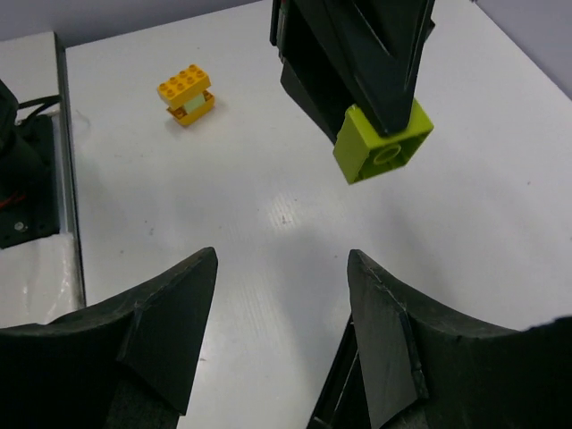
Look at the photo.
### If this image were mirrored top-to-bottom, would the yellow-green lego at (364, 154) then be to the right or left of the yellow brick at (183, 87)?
right

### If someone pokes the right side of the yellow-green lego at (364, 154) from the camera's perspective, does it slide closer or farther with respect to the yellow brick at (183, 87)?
closer

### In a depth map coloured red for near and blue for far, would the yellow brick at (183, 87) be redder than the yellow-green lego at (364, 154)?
no

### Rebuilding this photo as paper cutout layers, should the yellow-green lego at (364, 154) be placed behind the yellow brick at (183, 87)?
no

